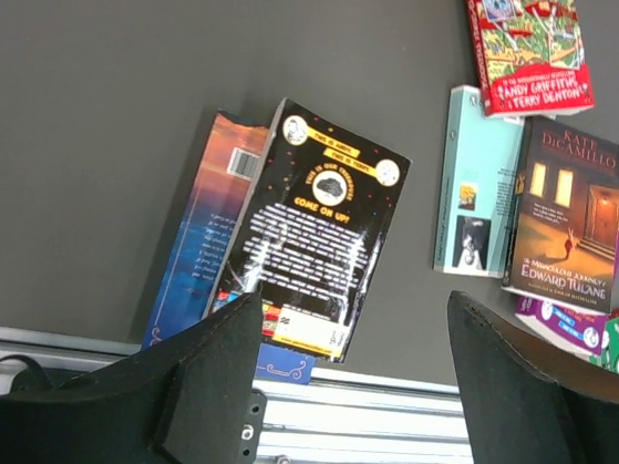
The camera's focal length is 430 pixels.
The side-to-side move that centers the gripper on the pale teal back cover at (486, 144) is 14.1cm right.
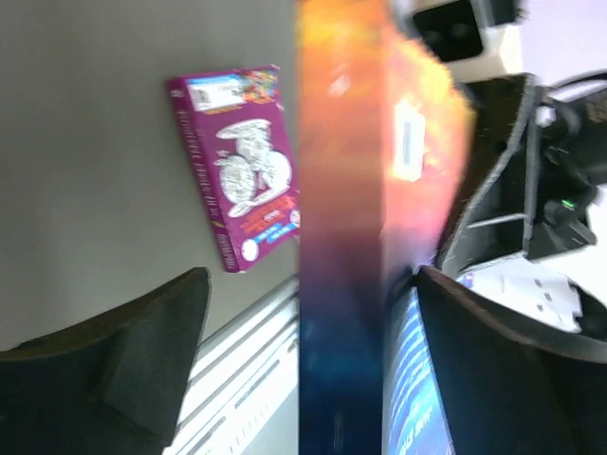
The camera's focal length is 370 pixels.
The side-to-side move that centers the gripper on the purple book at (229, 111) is 8.3cm left.
